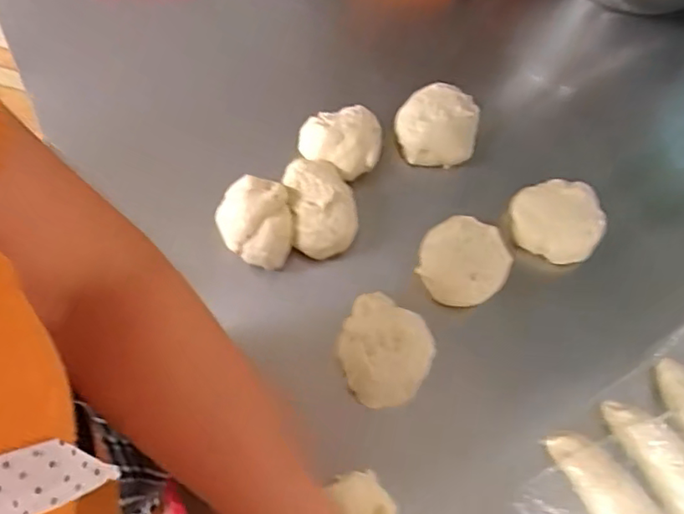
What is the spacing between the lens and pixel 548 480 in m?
0.449

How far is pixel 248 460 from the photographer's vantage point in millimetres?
324

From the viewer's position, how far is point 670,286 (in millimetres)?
859

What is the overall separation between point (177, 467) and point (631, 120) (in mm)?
721

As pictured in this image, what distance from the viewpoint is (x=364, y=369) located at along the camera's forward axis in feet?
1.555

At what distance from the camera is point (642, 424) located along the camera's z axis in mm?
449

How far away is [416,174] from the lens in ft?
1.886

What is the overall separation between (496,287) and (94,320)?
33.0 centimetres

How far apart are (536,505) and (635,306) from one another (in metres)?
0.579

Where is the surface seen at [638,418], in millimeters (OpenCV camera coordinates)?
(228, 124, 455)

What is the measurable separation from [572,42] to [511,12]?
0.096 metres

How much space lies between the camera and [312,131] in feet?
1.794

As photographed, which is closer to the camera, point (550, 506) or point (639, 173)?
point (550, 506)

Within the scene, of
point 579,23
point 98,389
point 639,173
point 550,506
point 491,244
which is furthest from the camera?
point 639,173

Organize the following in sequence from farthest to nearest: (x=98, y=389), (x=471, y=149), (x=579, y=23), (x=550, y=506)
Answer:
(x=579, y=23) → (x=471, y=149) → (x=550, y=506) → (x=98, y=389)

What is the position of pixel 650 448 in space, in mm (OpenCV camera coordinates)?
(232, 144, 446)

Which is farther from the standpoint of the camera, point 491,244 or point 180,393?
point 491,244

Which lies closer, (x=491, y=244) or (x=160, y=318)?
(x=160, y=318)

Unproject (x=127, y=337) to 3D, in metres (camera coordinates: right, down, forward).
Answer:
(-0.108, 0.041, 0.301)

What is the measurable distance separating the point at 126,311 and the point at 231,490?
113 mm

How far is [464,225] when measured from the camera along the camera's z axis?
1.701ft

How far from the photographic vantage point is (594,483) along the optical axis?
17.40 inches

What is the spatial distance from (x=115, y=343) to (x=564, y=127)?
2.285 feet
